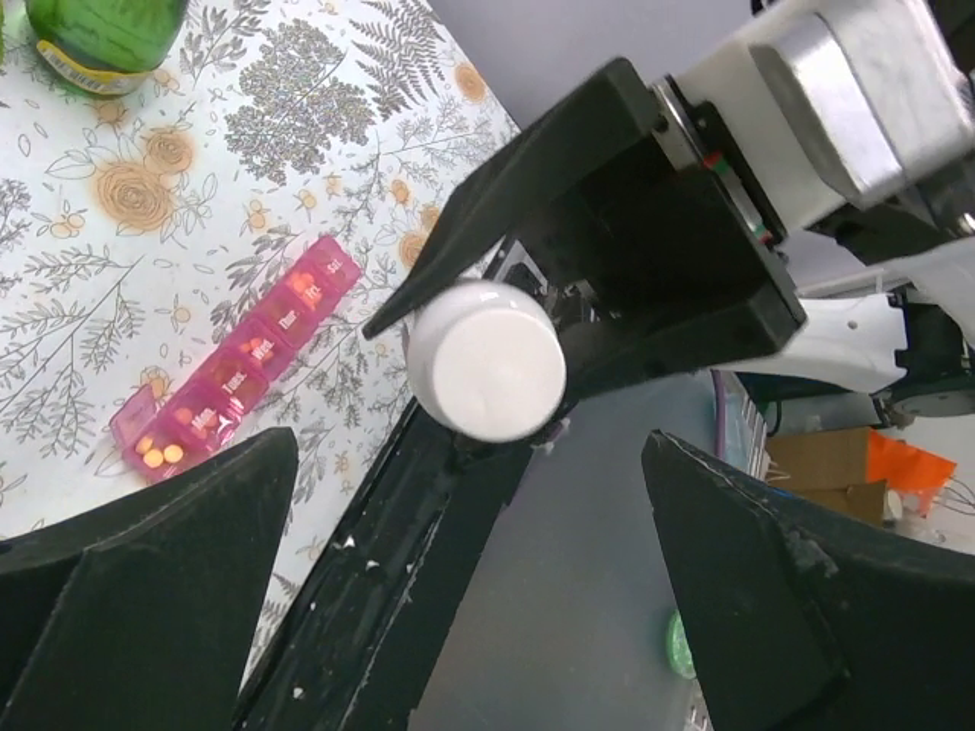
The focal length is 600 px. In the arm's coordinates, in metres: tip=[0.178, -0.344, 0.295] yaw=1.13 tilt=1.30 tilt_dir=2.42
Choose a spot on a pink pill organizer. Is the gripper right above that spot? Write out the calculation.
Pink pill organizer: pixel (168, 440)
Where the gripper would land: (137, 506)
Offset right in the image ≈ 0.008 m
Offset up in the image ≈ 0.038 m
Image right, in the arm's axes = (cos(yaw), sin(yaw)) = (cos(1.13), sin(1.13)) = (0.427, 0.904)
Image up, in the arm's axes = (-sin(yaw), cos(yaw)) = (-0.904, 0.427)
Move = offset right × image right + offset up × image up = 0.008 × (0.427, 0.904) + 0.038 × (-0.904, 0.427) = (-0.031, 0.023) m
New position = tip + move = (0.178, -0.344) + (-0.031, 0.023) = (0.147, -0.321) m
Length of the move = √((-0.031)² + 0.023²) = 0.039 m
Lined up (within 0.02 m)? 0.039 ≥ 0.02, so no
